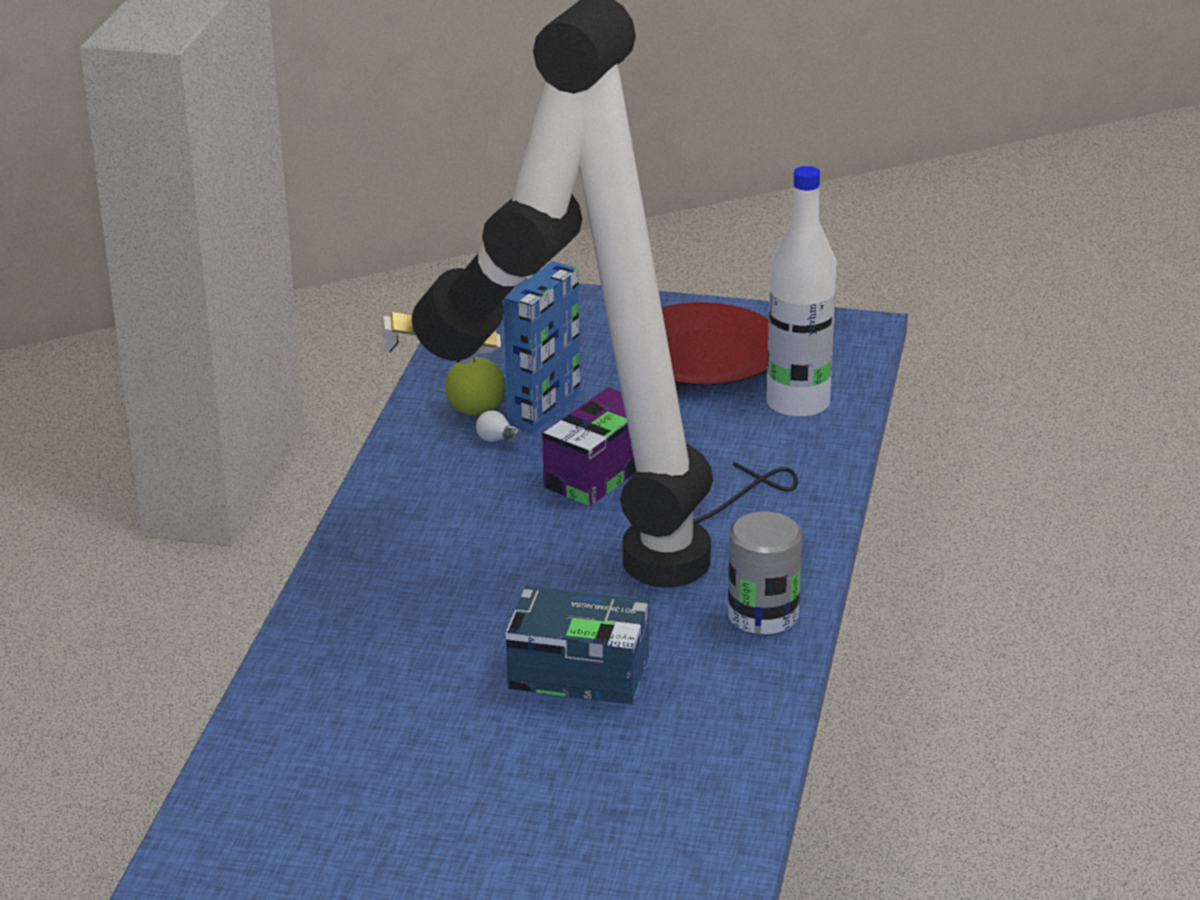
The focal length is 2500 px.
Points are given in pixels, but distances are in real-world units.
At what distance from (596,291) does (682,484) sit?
26.25 inches

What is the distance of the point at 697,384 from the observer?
302.4 cm

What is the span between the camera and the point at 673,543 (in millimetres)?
2653

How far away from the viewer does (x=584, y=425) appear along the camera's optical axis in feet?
9.197

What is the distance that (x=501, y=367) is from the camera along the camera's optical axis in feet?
10.051

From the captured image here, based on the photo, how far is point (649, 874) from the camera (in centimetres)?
227.8

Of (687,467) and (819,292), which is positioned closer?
(687,467)

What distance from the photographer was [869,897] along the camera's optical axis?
3613mm

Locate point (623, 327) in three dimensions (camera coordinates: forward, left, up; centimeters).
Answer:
(253.6, -2.4, 12.4)

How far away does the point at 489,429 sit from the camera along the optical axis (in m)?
2.893

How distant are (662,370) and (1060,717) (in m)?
1.632

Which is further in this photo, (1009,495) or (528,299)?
(1009,495)

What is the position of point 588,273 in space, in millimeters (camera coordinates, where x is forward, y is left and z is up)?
(5252, 24, 371)

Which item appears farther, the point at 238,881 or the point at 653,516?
the point at 653,516

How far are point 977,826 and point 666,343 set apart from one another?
1.444 m

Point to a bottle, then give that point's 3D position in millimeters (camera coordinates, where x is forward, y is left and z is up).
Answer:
(801, 307), at (2882, -232, 164)

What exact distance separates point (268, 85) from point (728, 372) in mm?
1572

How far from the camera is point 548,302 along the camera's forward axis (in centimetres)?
287.7
